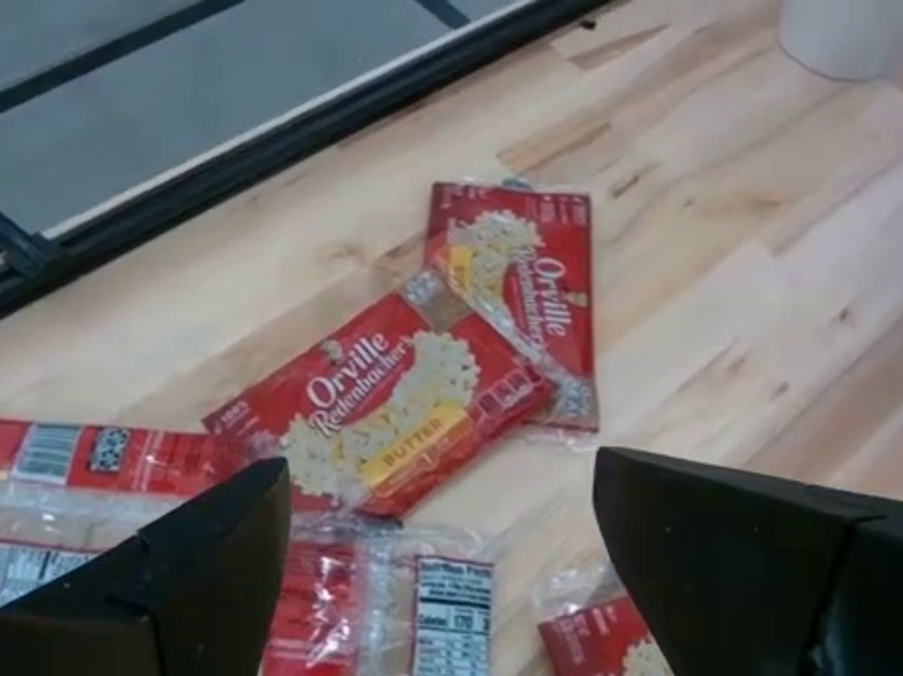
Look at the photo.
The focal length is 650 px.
Ignoring sideways offset, the butter popcorn bag near [385, 403] is ahead of the fingertips along the approach axis by 8.8 inches.
